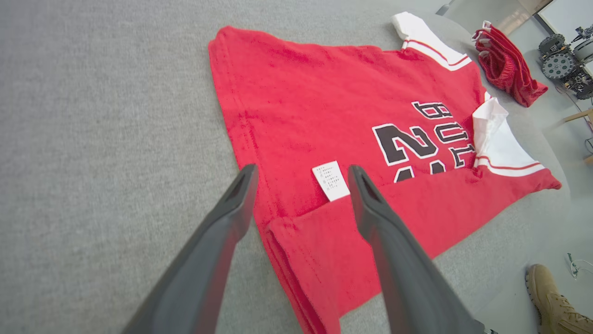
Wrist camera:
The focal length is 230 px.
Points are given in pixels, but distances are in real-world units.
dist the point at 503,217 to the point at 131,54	45cm
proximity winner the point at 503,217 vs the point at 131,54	the point at 131,54
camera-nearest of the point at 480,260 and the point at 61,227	the point at 61,227
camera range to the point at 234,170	17cm
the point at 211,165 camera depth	17cm
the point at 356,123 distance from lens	23cm
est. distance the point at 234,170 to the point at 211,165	2cm
